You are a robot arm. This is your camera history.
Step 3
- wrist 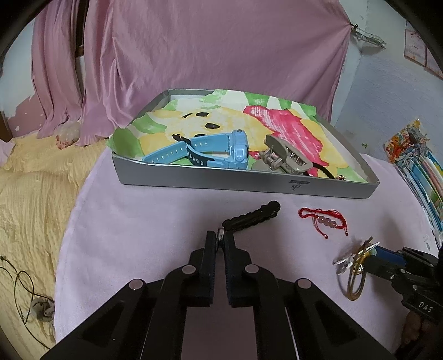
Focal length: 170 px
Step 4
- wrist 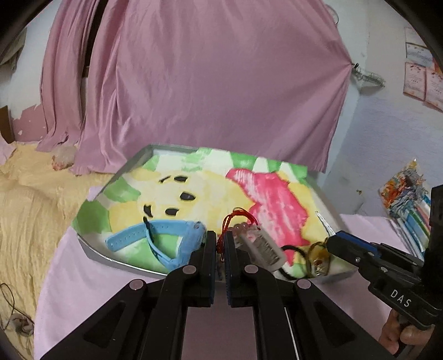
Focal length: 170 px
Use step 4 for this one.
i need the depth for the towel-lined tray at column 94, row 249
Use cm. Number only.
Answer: 11.6
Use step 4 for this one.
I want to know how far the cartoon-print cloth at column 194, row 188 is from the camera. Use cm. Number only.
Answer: 26.9
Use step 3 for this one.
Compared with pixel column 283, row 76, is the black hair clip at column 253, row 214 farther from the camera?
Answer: nope
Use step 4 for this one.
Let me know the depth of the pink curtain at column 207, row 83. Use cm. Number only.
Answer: 72.9
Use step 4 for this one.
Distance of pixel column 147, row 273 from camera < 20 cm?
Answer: yep
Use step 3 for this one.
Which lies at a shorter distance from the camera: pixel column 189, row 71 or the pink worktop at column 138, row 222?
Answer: pink worktop at column 138, row 222
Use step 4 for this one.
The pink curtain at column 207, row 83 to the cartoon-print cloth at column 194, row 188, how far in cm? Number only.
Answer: 71.3
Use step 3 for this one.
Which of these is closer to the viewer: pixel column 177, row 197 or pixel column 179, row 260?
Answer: pixel column 179, row 260
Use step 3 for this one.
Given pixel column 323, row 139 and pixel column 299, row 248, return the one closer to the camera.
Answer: pixel column 299, row 248
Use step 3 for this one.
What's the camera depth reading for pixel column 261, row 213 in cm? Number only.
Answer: 14.9
